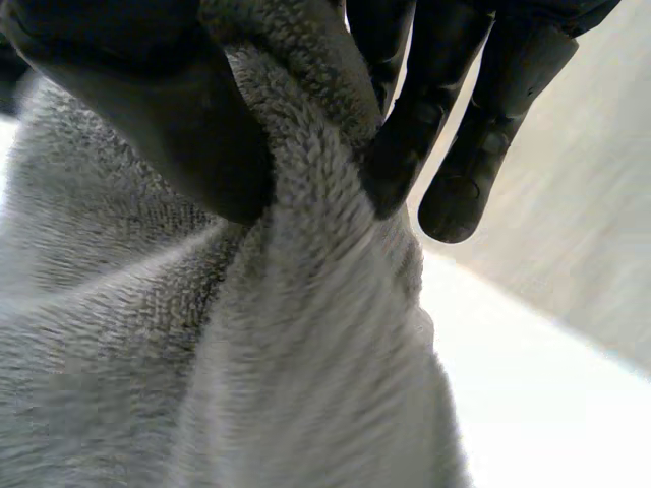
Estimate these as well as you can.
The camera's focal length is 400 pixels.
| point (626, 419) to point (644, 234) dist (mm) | 235 |
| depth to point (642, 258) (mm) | 523 |
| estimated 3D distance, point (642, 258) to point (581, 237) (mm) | 75 |
